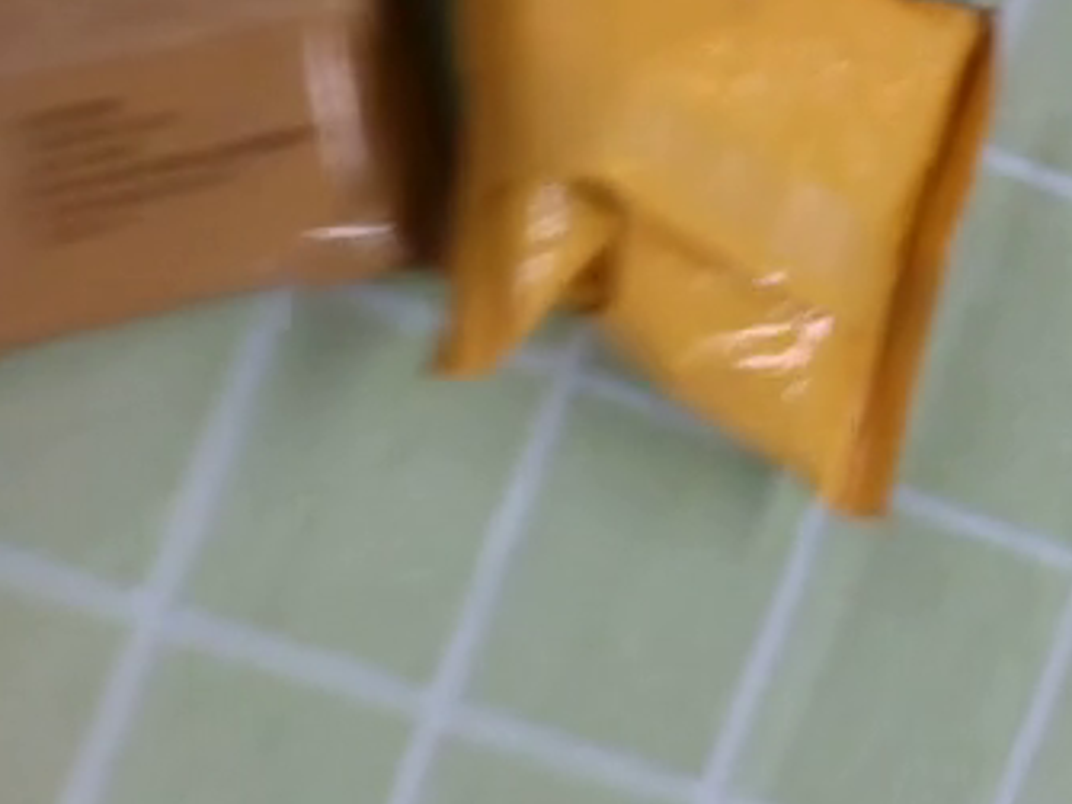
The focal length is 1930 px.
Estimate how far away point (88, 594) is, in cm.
25.2
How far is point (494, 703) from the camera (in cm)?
26.2
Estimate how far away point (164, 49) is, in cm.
23.2
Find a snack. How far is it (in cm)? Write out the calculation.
Location: (724, 139)
Opposite edges: (463, 80), (944, 246)
Size in the image = sqrt((944 - 463)**2 + (246 - 80)**2) = 509 px
Actual size ~ 6.7 cm
Depth = focal length * actual size / size in the image = 1930 * 6.7 / 509 = 25.4 cm
